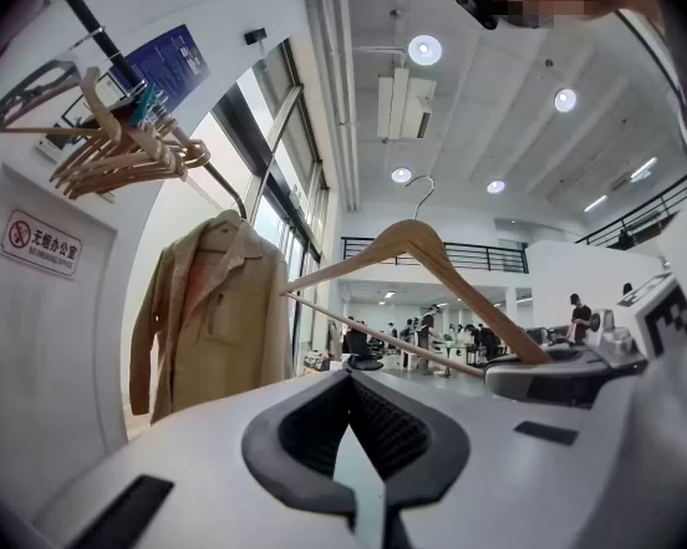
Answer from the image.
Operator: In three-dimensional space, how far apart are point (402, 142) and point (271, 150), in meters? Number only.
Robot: 3.23
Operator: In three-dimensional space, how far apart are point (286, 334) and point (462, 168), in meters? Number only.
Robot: 5.37
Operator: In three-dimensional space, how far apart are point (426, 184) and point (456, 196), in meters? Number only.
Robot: 0.92
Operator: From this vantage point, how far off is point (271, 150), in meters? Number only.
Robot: 1.76
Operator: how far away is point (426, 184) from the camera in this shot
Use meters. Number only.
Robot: 4.49
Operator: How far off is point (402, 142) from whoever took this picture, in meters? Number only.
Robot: 3.62
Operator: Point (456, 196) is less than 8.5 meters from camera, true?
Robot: yes
